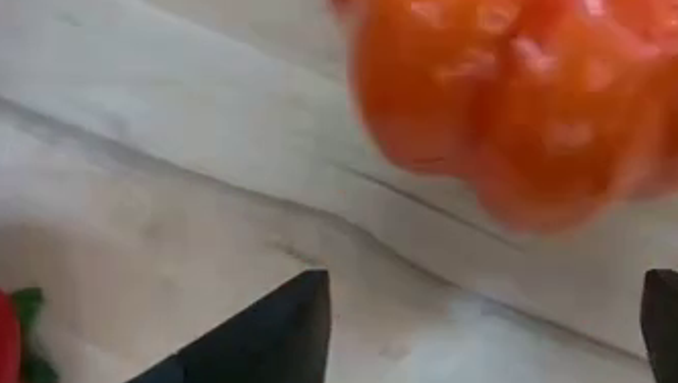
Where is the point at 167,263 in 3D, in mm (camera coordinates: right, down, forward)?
(-42, 18, 176)

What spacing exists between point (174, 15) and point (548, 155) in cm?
11.5

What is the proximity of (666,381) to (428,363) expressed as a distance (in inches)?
2.87

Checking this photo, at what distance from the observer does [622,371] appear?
0.479ft

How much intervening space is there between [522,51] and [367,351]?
9.4cm

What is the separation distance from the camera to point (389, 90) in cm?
9.9

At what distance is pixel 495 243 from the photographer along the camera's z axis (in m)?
0.153

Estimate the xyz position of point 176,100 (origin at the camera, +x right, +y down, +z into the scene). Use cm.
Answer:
(-4.0, -2.3, 17.4)

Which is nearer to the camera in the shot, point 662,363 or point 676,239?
point 662,363

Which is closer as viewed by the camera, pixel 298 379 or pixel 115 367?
pixel 298 379

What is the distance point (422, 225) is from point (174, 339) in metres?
0.071

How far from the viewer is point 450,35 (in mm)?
94

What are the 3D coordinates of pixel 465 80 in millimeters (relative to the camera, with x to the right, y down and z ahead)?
(18, -16, 94)

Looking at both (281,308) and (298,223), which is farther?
(298,223)

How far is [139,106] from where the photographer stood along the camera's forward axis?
17.7 cm

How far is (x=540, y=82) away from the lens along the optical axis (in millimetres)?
90

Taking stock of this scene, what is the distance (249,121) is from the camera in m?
0.169

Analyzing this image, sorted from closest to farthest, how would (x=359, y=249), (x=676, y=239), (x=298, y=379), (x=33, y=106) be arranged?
(x=298, y=379) < (x=676, y=239) < (x=359, y=249) < (x=33, y=106)

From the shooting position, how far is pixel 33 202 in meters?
0.186

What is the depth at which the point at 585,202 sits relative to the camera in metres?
0.096

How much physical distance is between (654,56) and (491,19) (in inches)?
0.93

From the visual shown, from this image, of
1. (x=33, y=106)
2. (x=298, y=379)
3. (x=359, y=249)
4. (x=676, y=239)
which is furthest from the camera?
(x=33, y=106)

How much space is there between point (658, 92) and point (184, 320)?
12.9cm
